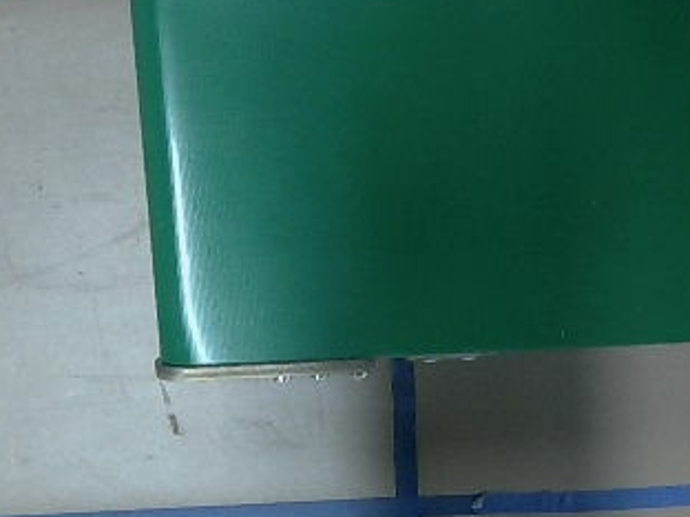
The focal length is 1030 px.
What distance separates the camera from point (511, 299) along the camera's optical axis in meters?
0.37

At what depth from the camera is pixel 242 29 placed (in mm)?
355

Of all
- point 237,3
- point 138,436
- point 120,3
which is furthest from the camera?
point 138,436

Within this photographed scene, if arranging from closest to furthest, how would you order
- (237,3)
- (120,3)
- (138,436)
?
(237,3) < (120,3) < (138,436)

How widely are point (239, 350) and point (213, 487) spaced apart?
4.41 inches

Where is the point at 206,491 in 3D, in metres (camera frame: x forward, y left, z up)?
(0.455, 0.062, -0.105)

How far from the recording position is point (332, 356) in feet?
1.22

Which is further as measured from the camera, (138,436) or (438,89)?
(138,436)

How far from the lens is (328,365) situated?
0.37 m

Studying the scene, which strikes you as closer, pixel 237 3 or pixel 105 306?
pixel 237 3

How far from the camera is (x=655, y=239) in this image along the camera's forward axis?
1.217ft

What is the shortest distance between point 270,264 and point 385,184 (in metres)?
0.05

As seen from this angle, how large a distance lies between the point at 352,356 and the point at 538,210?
8.4 cm

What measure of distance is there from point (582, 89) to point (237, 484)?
226 mm

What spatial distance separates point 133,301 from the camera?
1.444 ft

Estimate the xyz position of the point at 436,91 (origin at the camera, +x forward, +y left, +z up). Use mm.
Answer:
(361, -32, 58)

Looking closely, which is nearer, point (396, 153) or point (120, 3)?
point (396, 153)

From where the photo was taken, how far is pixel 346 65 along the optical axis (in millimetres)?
359

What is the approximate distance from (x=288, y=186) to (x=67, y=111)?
4.73 inches

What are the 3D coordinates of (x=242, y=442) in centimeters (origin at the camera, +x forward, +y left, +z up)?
(45.2, 4.6, -8.2)

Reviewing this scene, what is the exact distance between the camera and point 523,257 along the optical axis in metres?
0.37

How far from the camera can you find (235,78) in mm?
357

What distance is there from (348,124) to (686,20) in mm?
121
